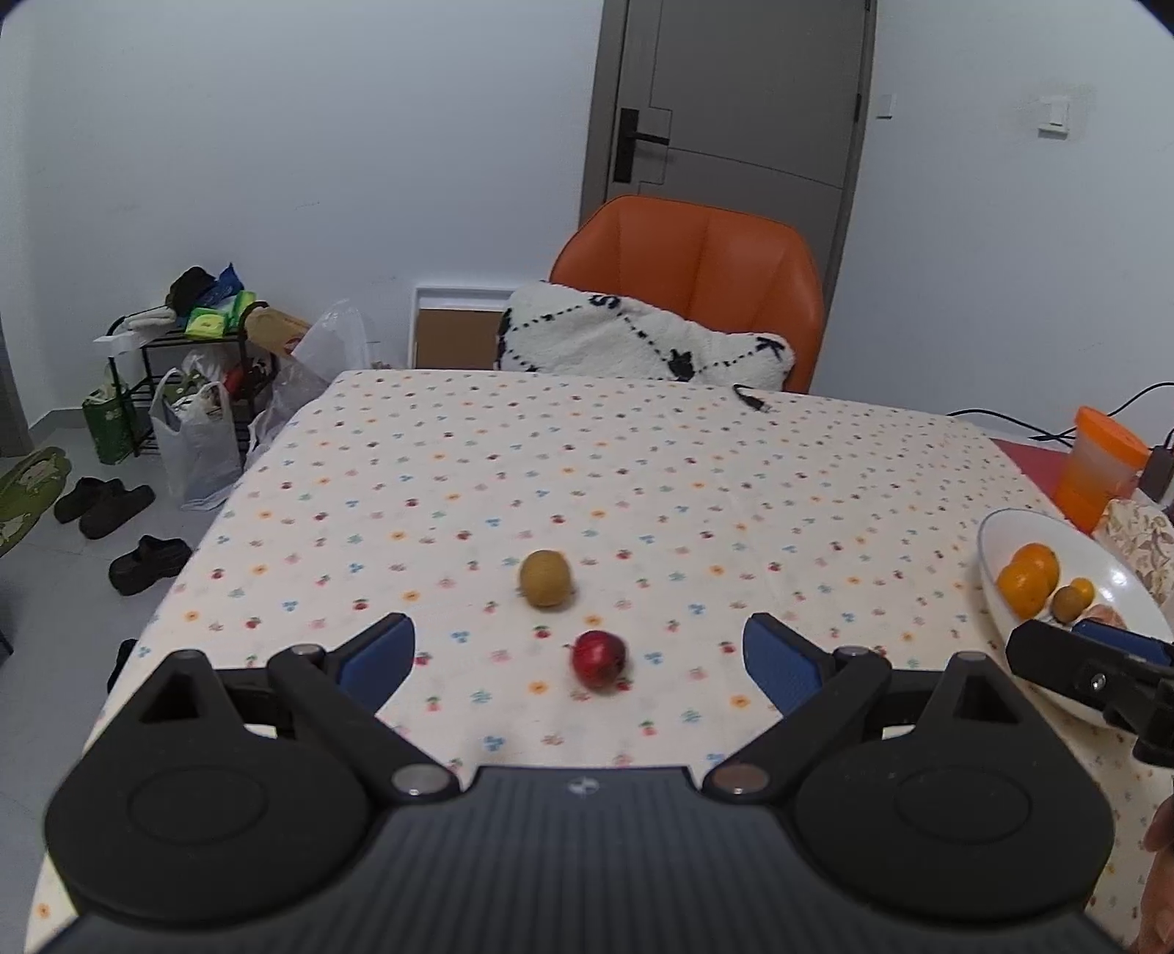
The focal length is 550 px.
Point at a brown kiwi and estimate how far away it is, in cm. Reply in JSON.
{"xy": [544, 578], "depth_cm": 25.0}
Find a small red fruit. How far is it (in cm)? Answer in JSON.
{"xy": [599, 658], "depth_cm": 21.3}
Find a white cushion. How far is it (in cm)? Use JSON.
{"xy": [638, 352], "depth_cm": 81.4}
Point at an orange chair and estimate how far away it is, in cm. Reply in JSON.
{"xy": [697, 257], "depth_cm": 88.8}
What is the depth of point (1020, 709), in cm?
6.5
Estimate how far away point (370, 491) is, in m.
0.32
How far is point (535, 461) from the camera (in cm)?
36.8
